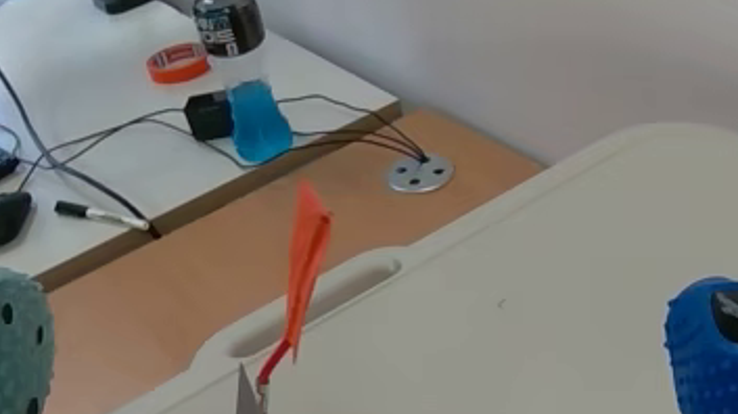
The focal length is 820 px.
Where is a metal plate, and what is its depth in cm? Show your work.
Pixel: (410, 176)
Edge pixels: (387, 173), (452, 173)
Size in the image = 452 - 387 = 65 px
True size ≈ 7.3 cm
Distance from the camera = focal length · true size / size in the image = 820 · 7.3 / 65 = 92.1 cm
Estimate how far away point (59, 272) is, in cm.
84.6
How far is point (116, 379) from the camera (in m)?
0.72
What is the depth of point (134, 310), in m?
0.79
